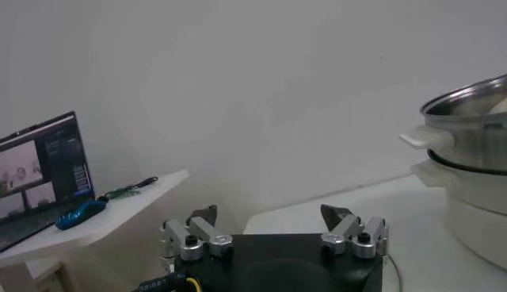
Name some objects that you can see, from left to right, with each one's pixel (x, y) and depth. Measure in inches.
1. black laptop: [44, 171]; 28.6 in
2. blue computer mouse: [89, 209]; 20.0 in
3. white steamer pot: [482, 231]; 13.5 in
4. white steamer pot: [483, 190]; 12.5 in

